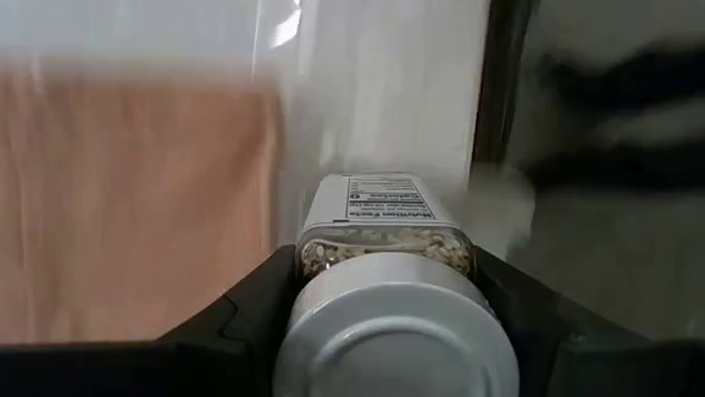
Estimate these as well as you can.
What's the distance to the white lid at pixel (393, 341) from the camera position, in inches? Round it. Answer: Approx. 3 inches.
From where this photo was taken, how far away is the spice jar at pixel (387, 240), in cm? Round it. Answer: Approx. 9 centimeters.
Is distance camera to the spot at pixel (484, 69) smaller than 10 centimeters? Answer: Nope.
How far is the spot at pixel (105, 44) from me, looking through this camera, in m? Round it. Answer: Approx. 0.27 meters.
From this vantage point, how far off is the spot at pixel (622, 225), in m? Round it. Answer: Approx. 1.29 meters.
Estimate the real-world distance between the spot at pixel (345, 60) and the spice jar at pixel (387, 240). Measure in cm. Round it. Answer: Approx. 24 centimeters.
